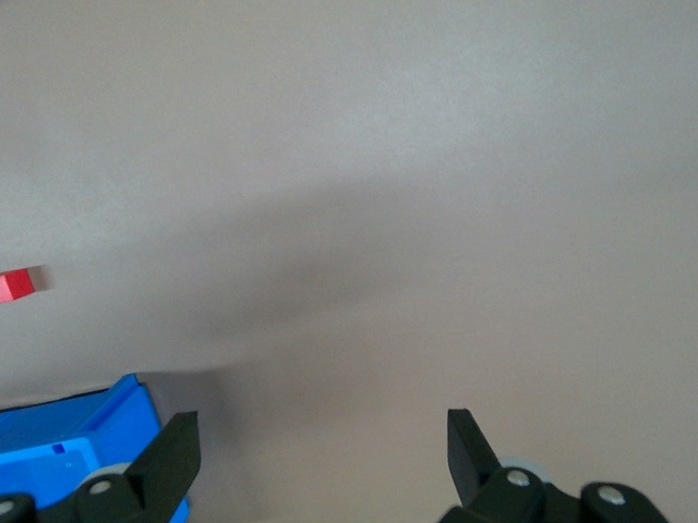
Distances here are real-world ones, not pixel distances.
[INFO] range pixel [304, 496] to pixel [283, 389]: 185 mm.
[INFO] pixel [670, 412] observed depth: 592 mm.
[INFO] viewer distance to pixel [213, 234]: 548 mm.
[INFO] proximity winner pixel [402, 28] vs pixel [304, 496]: Pixel [402, 28].
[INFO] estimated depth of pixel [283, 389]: 599 mm.
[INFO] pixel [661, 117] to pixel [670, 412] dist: 406 mm.
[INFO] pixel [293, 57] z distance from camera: 492 mm.
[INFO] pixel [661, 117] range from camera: 497 mm.
